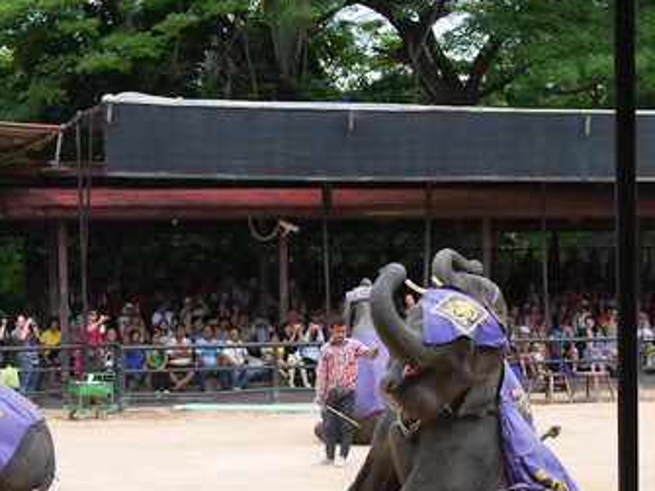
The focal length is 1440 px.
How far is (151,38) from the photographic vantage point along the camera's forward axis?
84.8 ft

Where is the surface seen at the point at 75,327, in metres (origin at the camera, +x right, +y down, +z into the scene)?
(-3.86, 1.27, 22.49)

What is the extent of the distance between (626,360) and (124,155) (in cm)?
1673

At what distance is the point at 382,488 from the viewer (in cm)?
764

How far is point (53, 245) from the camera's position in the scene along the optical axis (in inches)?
861

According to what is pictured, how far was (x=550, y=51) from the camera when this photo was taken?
2638cm

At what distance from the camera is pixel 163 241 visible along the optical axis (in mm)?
25255

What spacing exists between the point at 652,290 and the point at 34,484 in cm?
1554

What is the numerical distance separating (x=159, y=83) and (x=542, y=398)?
35.5 ft

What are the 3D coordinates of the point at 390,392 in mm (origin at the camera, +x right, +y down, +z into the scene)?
(307, 722, 7089)

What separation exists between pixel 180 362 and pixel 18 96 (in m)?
8.31

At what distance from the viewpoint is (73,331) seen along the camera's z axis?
22.2 m

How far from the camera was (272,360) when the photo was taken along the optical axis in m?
20.1

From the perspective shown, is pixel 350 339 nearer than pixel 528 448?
No

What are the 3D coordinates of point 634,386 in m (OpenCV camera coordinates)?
(0.60, 0.28, 2.80)

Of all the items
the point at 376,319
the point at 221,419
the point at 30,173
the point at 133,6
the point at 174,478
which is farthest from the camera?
the point at 133,6

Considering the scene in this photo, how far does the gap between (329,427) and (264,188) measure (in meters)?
8.73

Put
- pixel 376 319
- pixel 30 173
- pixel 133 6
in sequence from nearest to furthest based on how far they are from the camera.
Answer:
pixel 376 319 < pixel 30 173 < pixel 133 6

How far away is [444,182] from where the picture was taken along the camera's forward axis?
22.1 metres

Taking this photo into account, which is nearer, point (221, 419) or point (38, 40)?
point (221, 419)

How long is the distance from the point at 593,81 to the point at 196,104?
10.3m

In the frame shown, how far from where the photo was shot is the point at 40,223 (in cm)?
2318

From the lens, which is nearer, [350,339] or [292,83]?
[350,339]
